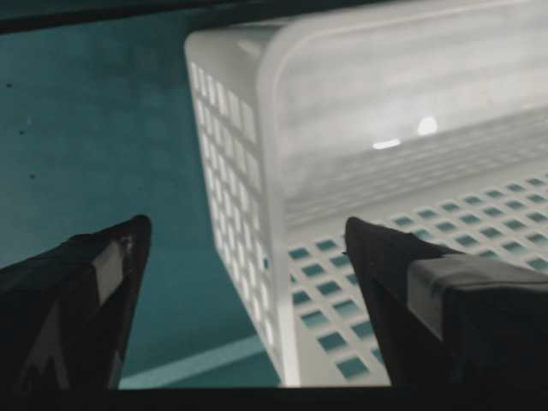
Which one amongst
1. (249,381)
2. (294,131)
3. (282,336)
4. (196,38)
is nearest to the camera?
(282,336)

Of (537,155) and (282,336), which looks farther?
(537,155)

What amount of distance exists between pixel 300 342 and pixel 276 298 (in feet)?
0.222

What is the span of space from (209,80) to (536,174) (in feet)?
0.745

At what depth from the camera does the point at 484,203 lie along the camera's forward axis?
0.305 meters

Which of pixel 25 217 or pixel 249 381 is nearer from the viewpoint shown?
pixel 25 217

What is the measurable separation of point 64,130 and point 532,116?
266 millimetres

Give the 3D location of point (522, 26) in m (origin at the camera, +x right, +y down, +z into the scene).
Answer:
(0.143, -0.097, 0.299)

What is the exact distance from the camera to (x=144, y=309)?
27.7cm

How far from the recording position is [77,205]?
24.4cm

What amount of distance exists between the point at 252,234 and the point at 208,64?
0.207 feet

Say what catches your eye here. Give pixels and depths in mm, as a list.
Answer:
- basket (360, 112): 282 mm

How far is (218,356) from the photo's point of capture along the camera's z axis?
0.999ft

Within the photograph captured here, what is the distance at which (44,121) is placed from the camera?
0.225 m

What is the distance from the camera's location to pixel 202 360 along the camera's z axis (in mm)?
302

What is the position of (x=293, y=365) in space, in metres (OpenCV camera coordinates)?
(0.009, 0.051, 0.168)

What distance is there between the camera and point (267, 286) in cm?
17.8

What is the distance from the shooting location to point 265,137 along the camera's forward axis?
0.139m
